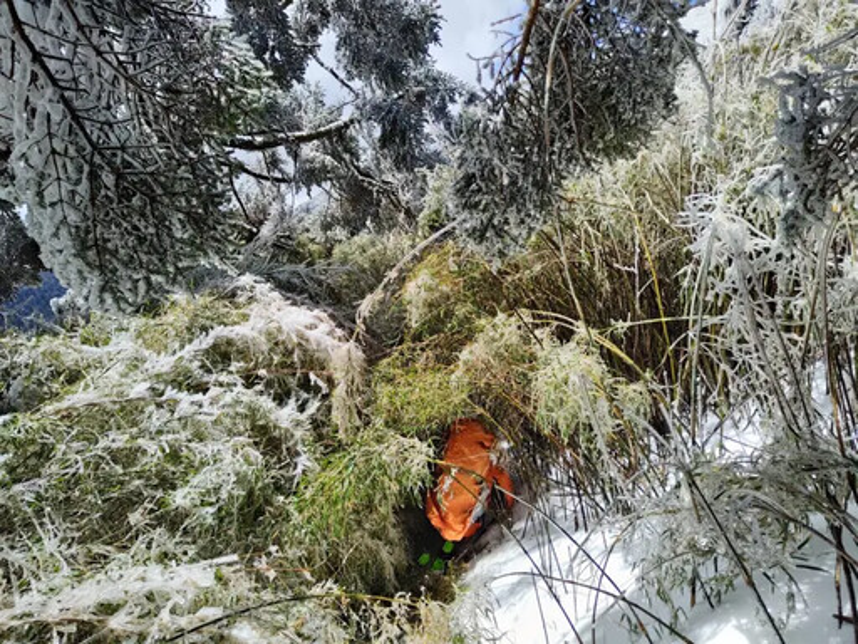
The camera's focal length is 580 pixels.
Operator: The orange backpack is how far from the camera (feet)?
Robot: 9.7 ft
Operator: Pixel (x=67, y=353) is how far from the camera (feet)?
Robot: 9.6 ft
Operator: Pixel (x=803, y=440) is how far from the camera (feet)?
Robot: 4.6 ft
